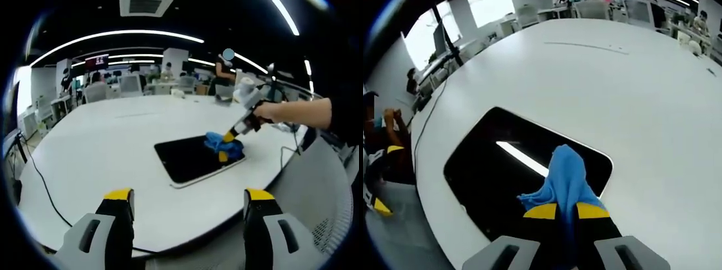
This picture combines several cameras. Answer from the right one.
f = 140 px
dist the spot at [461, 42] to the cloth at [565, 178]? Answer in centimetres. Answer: 489.5 cm
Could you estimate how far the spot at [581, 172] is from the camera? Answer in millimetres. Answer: 110 mm
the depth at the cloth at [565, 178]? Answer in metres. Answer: 0.109 m
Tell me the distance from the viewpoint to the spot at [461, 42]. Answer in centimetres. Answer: 306.2 cm
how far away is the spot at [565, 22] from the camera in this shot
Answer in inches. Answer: 26.0 in
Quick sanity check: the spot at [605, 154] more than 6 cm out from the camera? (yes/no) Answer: yes
